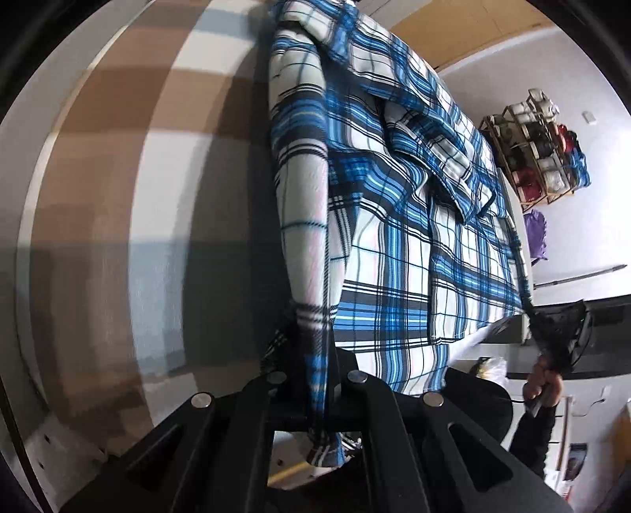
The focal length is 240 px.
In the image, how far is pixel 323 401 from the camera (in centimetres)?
7.3

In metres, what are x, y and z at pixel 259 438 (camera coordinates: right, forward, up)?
(-0.014, 0.051, -0.043)

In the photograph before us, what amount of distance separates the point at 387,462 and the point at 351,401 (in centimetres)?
3.2

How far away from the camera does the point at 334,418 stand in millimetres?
66

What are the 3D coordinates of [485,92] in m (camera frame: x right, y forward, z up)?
(1.363, 1.200, 1.409)

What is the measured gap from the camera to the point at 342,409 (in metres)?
0.069

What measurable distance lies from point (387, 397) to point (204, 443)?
0.055 metres

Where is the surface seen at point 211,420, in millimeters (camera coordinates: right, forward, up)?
(-30, 57, -44)

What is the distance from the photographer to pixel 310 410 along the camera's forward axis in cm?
7.0

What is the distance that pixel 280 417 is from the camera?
0.066 meters

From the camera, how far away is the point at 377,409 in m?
0.060

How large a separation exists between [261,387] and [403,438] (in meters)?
0.047

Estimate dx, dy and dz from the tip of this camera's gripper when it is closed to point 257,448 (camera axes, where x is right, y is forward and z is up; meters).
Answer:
(-0.014, -0.083, -0.009)

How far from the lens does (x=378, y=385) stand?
0.071 metres

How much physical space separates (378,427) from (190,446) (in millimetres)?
49

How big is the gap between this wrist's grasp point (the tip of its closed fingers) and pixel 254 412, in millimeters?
73

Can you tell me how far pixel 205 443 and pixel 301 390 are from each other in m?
0.038

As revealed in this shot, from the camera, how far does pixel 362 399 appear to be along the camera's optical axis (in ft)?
0.228

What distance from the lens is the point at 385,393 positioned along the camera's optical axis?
67 mm
